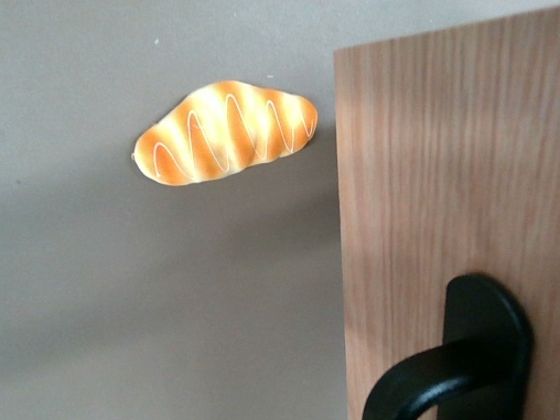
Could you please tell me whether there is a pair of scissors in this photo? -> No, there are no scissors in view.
After a 14 in push forward along its pointing axis, is the end effector still shy of the roll @ (225, 132)? -> No
Relative to the hand, does the handle @ (478, 364) fall on the left or right? -> Right, judging by the image.
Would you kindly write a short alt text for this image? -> A bread-shaped object with white zigzag lines lies on a grey surface beside a wood-grain panel with a handle.
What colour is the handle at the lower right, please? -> The handle is black.
Is it a move to the right to line the TCP up with the roll @ (225, 132)? -> No
What vertical offset, in the gripper frame, lies between the handle @ (478, 364) and the gripper's approach axis, in inches? -> Jog 1.3 in up.
